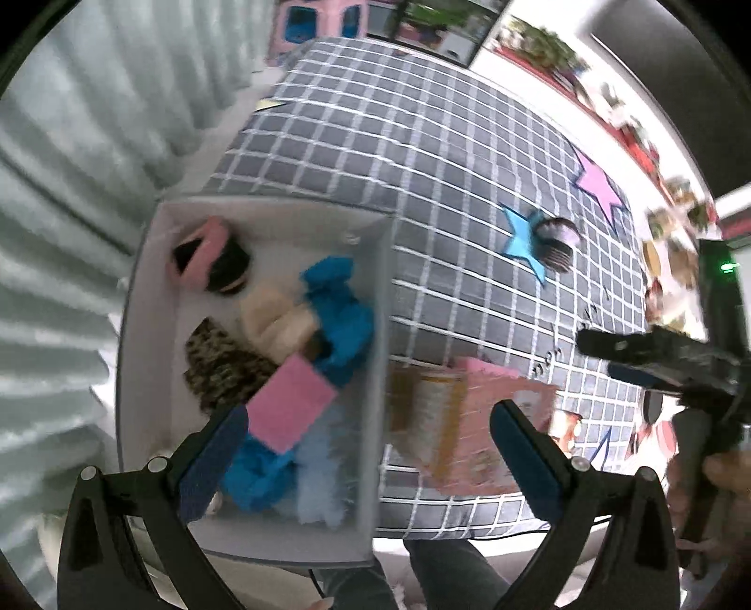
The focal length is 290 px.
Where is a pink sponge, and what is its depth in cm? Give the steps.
Pixel: (291, 408)
Edges: (264, 384), (311, 425)
Size in pixels = sqrt((311 - 264)^2 + (425 - 384)^2) = 62 px
Actual size ≈ 4.5 cm
Distance from the camera = focal length * actual size / size in pixels = 290 * 4.5 / 62 = 21.0 cm
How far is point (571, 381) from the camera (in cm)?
34.2
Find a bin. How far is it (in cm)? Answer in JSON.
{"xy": [263, 539], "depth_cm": 17.7}
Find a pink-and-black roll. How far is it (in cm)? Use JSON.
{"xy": [211, 261], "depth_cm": 22.2}
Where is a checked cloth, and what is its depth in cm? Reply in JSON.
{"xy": [375, 155], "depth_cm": 32.5}
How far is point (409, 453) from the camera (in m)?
0.205
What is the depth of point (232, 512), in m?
0.206
